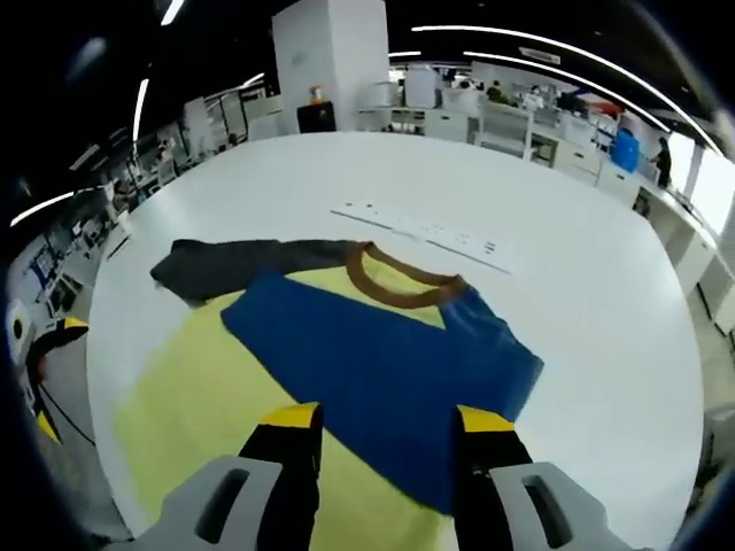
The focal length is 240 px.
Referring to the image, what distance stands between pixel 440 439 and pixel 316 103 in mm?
2658

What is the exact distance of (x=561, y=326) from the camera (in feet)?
0.675

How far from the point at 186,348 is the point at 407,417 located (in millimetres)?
243

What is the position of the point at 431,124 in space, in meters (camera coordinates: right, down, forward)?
(0.423, -1.430, 1.667)

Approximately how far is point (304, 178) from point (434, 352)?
493 millimetres

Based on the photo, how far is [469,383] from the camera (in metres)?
0.172

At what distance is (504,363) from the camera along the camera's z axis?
0.181 metres

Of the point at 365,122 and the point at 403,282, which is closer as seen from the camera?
the point at 403,282

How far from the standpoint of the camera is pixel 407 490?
0.402ft

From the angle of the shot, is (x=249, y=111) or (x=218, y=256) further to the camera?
(x=249, y=111)

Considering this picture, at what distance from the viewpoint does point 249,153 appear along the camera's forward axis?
878 mm

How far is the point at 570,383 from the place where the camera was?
16.3cm

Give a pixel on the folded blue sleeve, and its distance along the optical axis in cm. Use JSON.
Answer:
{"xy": [379, 361], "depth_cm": 19.1}

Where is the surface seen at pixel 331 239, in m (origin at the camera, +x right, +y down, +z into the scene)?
(-0.067, -0.074, 0.320)

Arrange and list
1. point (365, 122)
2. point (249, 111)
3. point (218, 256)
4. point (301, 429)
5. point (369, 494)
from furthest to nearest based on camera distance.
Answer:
1. point (249, 111)
2. point (365, 122)
3. point (218, 256)
4. point (369, 494)
5. point (301, 429)

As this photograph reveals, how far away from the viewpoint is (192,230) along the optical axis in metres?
0.401

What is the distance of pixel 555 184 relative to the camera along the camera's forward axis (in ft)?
1.552

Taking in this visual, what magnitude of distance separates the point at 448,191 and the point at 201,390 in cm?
47.2
